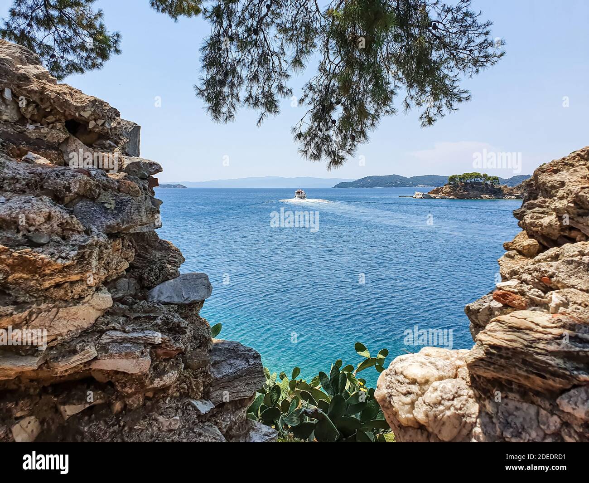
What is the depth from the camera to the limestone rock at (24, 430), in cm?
336.5
